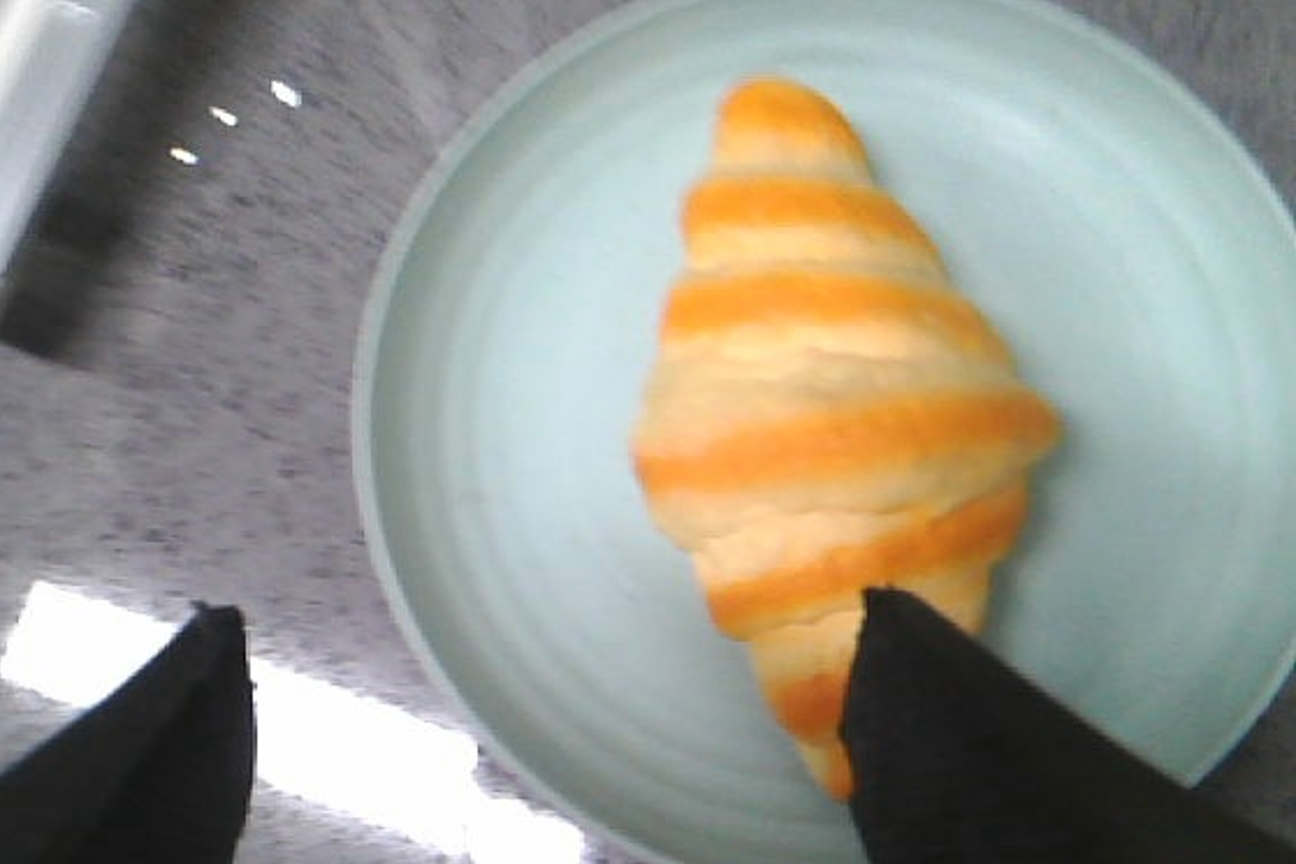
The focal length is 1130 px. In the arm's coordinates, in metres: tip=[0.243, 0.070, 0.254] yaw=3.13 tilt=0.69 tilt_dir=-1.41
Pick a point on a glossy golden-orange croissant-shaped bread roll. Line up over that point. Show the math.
Glossy golden-orange croissant-shaped bread roll: pixel (840, 436)
Going straight down, the gripper lands at: (657, 712)
Error right in the picture: about 0.039 m
Error up in the picture: about 0.048 m
Picture right, in the arm's axes = (cos(yaw), sin(yaw)) = (cos(3.13), sin(3.13)) = (-1.000, 0.012)
Picture up, in the arm's axes = (-sin(yaw), cos(yaw)) = (-0.012, -1.000)
Move = error right * picture right + error up * picture up = 0.039 * (-1.000, 0.012) + 0.048 * (-0.012, -1.000) = (-0.040, -0.048) m
Goal = tip + move = (0.243, 0.070) + (-0.040, -0.048) = (0.203, 0.022) m
Length of the move = sqrt((-0.040)^2 + (-0.048)^2) = 0.062 m
Lined up already (within 0.02 m)? 0.062 >= 0.02, so no
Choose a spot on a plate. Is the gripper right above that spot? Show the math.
Plate: pixel (1093, 204)
Going straight down, the gripper lands at: (657, 712)
Error right in the picture: about 0.104 m
Error up in the picture: about 0.108 m
Picture right, in the arm's axes = (cos(yaw), sin(yaw)) = (cos(3.13), sin(3.13)) = (-1.000, 0.012)
Picture up, in the arm's axes = (-sin(yaw), cos(yaw)) = (-0.012, -1.000)
Move = error right * picture right + error up * picture up = 0.104 * (-1.000, 0.012) + 0.108 * (-0.012, -1.000) = (-0.105, -0.107) m
Goal = tip + move = (0.243, 0.070) + (-0.105, -0.107) = (0.138, -0.037) m
Length of the move = sqrt((-0.105)^2 + (-0.107)^2) = 0.150 m
Lined up (within 0.02 m)? 0.150 >= 0.02, so no
